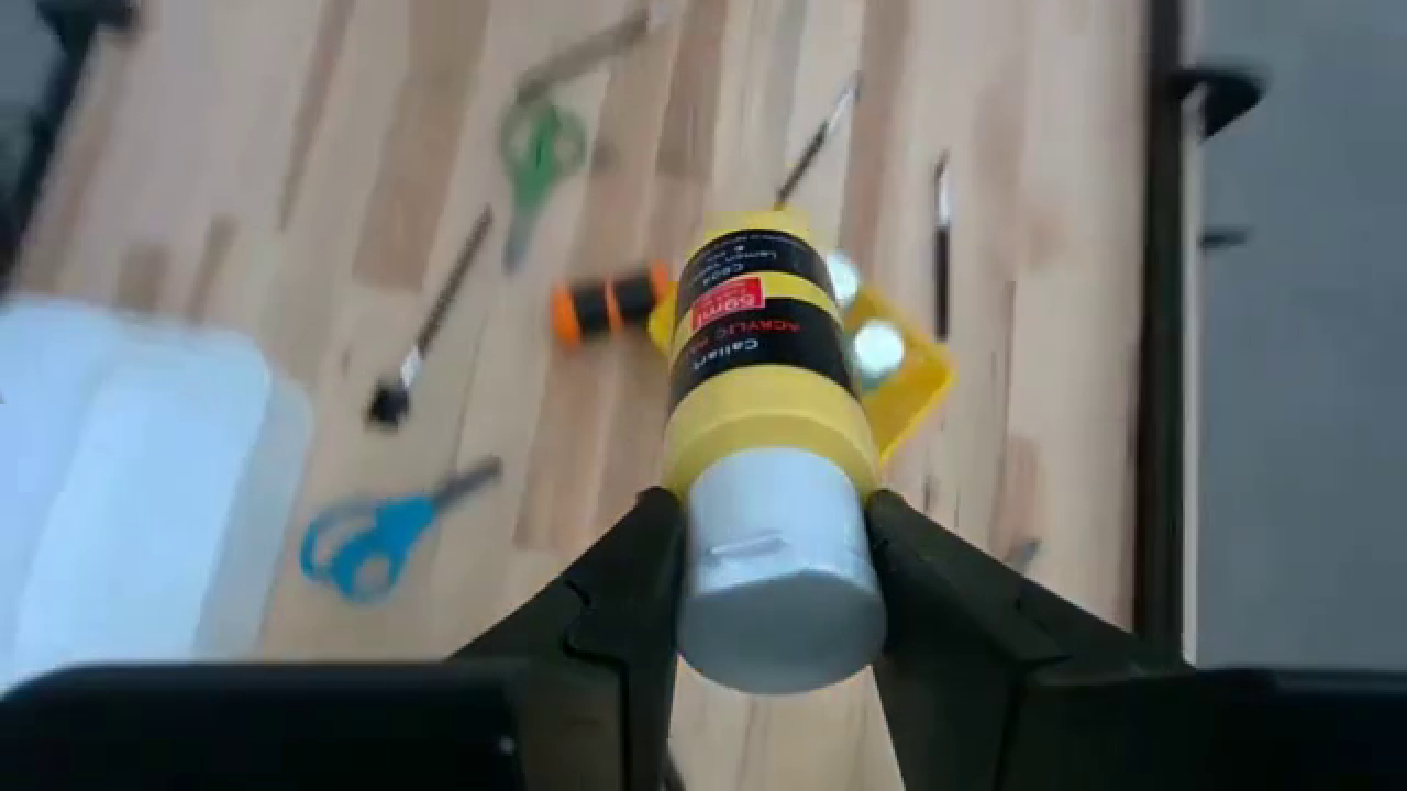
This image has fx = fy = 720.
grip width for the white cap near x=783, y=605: 0.022 m
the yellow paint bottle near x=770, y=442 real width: 0.030 m
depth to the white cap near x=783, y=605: 0.084 m
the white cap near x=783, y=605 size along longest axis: 0.031 m
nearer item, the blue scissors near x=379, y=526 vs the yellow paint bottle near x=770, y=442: the yellow paint bottle
